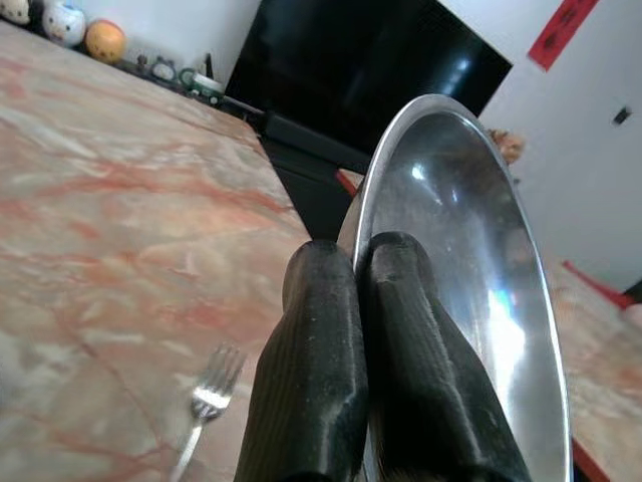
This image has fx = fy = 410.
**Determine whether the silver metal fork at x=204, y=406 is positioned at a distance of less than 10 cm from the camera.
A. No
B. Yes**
A

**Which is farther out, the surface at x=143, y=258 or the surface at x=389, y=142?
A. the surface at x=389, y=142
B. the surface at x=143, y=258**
B

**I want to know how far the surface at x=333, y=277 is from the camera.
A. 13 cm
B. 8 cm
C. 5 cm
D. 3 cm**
B

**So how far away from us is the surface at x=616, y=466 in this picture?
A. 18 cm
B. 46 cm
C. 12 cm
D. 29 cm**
B

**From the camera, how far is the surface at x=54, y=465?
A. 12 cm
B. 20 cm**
B

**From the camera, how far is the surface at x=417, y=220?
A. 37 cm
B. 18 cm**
B

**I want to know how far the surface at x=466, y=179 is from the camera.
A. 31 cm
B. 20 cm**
B

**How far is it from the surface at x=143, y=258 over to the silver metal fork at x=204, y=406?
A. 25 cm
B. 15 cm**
B

